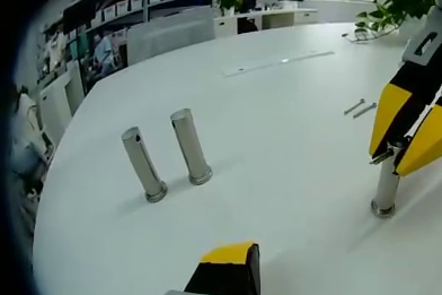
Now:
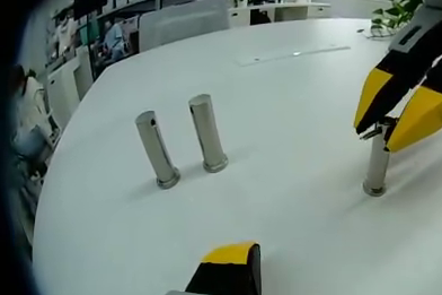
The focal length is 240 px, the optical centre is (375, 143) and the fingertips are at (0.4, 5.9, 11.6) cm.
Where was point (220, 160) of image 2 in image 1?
[204, 172]
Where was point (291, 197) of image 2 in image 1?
[278, 206]
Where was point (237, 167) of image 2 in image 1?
[222, 179]
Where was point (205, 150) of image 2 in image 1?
[190, 163]
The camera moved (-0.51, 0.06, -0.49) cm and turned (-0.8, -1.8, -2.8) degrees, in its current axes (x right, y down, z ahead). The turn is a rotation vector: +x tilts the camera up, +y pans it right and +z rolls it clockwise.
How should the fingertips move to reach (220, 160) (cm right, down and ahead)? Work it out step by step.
Match in image 1: (204, 172)
Lens distortion: too large to triangulate
Depth by eye ≈ 17.9 cm
Right of the camera ≈ -13.6 cm
Down from the camera ≈ 1.5 cm
Offset = (right, down, depth) − fingertips = (-13.6, 1.5, 17.9) − (0.4, 5.9, 11.6) = (-14.0, -4.4, 6.3) cm
Between the fingers? no
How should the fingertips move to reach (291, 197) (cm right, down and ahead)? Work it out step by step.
Match in image 1: (278, 206)
Lens distortion: too large to triangulate
Depth by eye ≈ 17.1 cm
Right of the camera ≈ -6.3 cm
Down from the camera ≈ 4.1 cm
Offset = (right, down, depth) − fingertips = (-6.3, 4.1, 17.1) − (0.4, 5.9, 11.6) = (-6.7, -1.8, 5.5) cm
Between the fingers? no
